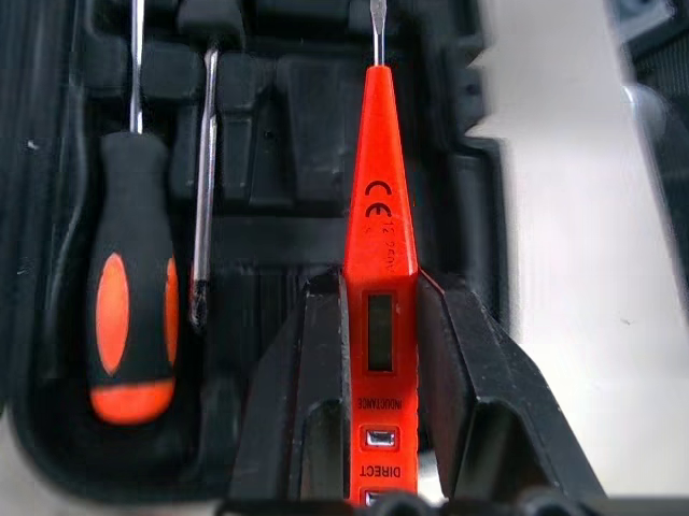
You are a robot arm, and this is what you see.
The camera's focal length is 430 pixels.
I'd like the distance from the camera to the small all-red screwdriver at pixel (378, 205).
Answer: Along the camera's viewing axis, the small all-red screwdriver at pixel (378, 205) is 93 millimeters out.
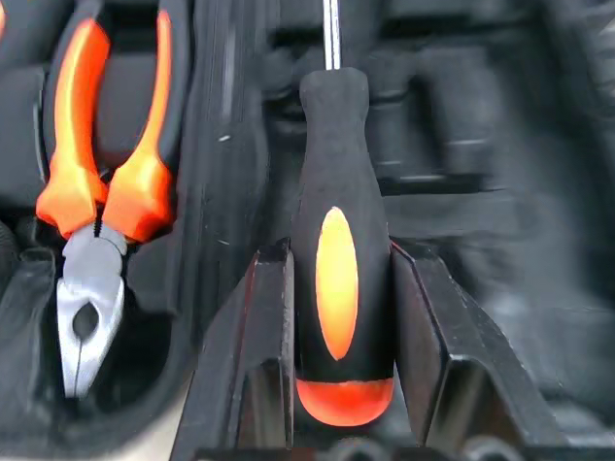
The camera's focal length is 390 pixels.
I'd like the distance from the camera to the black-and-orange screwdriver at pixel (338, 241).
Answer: Along the camera's viewing axis, the black-and-orange screwdriver at pixel (338, 241) is 80 millimeters out.
